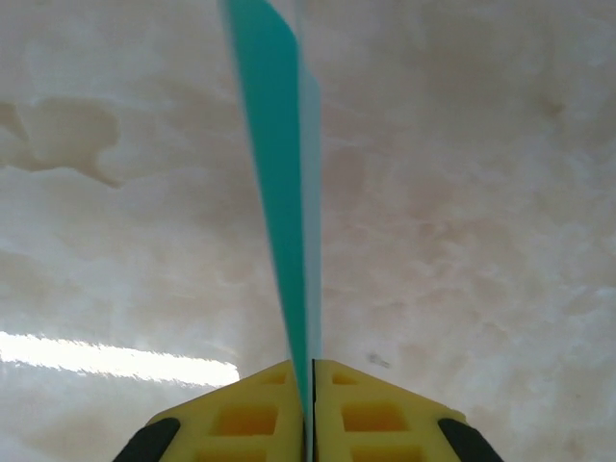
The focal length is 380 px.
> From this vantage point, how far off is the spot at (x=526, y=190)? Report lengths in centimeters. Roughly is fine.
I'd estimate 19 cm.
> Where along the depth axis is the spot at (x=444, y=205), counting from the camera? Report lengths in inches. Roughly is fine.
Depth: 7 in.
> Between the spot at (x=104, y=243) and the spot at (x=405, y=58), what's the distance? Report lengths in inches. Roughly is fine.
My estimate is 6 in.
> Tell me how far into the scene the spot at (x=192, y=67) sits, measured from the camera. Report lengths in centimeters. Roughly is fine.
It's about 14 cm away.
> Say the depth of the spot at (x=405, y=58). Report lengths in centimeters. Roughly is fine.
16 cm from the camera.
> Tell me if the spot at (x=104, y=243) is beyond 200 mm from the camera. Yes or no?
no
